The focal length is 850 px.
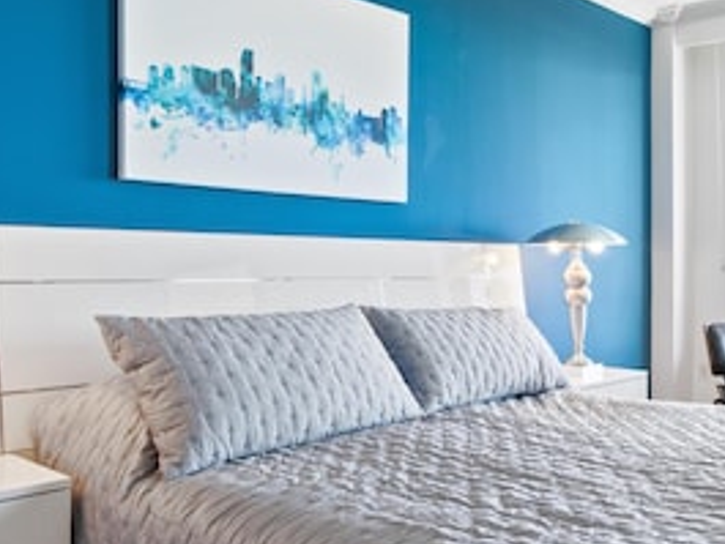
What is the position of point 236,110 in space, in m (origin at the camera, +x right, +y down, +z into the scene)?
(-0.40, -0.55, 3.01)

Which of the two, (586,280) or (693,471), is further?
(586,280)

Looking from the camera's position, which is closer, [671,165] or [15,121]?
[15,121]

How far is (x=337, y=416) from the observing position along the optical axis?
241 centimetres

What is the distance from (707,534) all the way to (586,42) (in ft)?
11.4

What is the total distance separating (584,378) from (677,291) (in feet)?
5.03

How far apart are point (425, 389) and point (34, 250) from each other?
1190 millimetres

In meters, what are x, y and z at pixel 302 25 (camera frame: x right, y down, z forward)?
(-0.20, -0.90, 3.17)

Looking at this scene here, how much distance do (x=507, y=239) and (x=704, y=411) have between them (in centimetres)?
156

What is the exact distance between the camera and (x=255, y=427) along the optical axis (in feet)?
7.31

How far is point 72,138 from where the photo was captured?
9.04ft

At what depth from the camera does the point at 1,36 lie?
2.62 metres

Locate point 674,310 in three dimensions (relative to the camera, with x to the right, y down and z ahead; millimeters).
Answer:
(1850, 236, 4795)

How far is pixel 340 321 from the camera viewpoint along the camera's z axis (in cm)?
266

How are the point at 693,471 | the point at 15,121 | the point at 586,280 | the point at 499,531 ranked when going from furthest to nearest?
the point at 586,280 → the point at 15,121 → the point at 693,471 → the point at 499,531

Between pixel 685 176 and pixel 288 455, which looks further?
pixel 685 176

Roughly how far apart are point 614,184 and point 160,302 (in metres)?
2.74

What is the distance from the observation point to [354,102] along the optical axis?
333 cm

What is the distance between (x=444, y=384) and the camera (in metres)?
2.77

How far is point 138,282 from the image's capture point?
2.83 meters

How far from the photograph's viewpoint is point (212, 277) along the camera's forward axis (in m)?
2.97

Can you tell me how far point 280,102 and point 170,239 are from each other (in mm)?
627

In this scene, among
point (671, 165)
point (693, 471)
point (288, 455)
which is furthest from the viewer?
point (671, 165)
